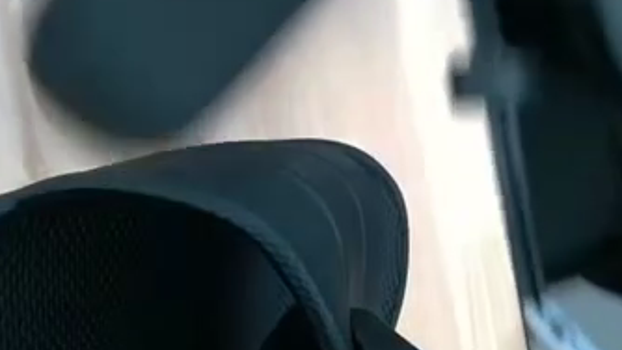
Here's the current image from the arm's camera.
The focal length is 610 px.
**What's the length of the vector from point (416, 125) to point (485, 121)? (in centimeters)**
Roughly 4.8 cm

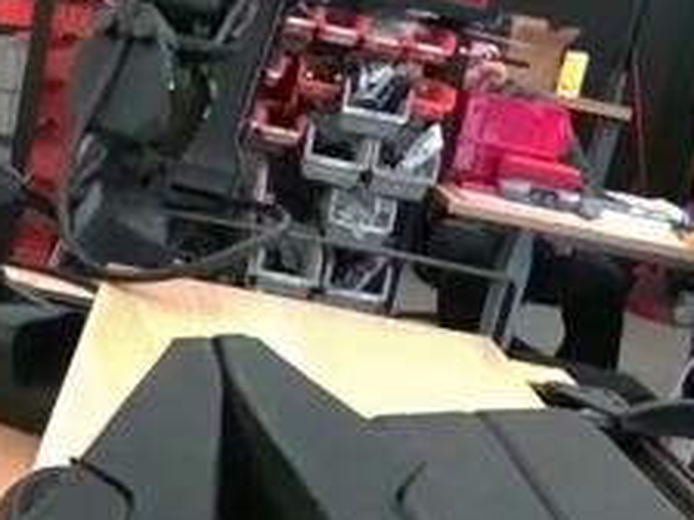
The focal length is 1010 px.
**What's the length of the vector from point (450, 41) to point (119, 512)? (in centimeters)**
Roughly 231.4 cm

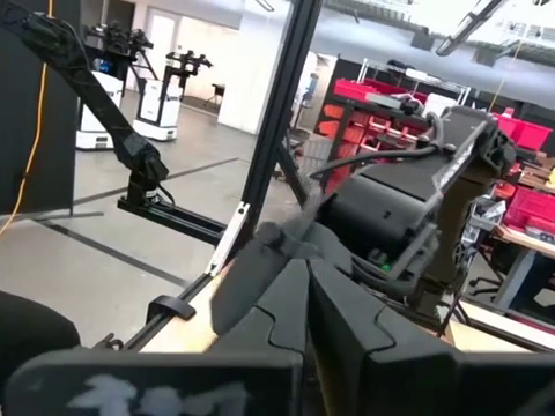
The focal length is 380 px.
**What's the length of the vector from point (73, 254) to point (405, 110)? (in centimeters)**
Roughly 193.0 cm

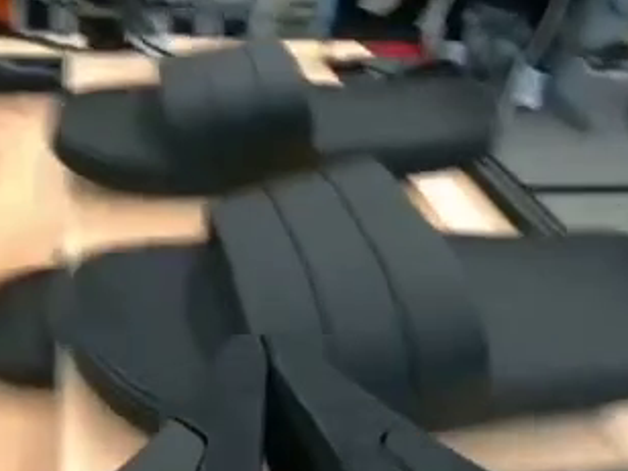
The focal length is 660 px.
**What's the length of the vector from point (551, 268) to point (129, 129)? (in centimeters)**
Roughly 20.1 cm

